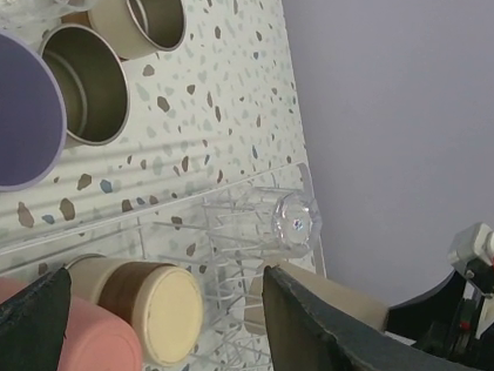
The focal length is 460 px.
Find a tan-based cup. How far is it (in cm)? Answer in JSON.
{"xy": [87, 69], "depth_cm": 32.9}
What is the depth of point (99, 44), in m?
0.308
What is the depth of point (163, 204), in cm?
47.1
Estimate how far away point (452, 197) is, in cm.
75.8
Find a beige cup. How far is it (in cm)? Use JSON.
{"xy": [155, 296], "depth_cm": 28.2}
